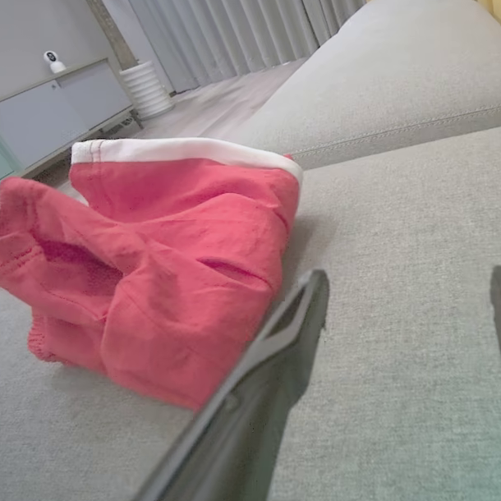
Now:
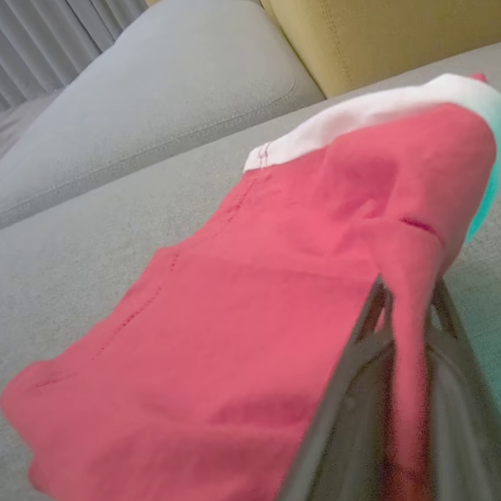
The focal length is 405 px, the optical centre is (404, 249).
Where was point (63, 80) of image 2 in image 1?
[281, 58]
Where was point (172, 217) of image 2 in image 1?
[478, 208]
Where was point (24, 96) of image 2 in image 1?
[249, 68]
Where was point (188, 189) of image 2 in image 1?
[487, 179]
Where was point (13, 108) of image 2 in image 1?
[239, 77]
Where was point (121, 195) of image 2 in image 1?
[402, 172]
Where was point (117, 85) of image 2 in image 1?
[359, 64]
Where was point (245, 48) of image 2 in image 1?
[485, 41]
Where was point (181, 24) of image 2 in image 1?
[410, 15]
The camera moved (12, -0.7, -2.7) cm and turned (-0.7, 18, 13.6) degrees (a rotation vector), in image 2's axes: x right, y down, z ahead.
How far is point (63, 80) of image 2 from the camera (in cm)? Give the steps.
Match in image 1: (281, 58)
Lens distortion: too large to triangulate
Depth ~ 301.7 cm
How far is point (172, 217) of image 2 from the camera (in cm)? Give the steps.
Match in image 1: (478, 208)
Lens distortion: small
Without the rotation = (478, 208) rotated by (0.7, -18, -13.6) degrees = (339, 202)
Shift in x = 339 - 172 = 167 px
Pixels from centre = 339 - 404 = -65 px
Depth = (focal length * move right - pixels from centre * move ahead) / shift = (405 * 12 - (-65) * (-2.7)) / 167 = (4860 - 175.5) / 167 = 4684.5 / 167 = 28.1 cm
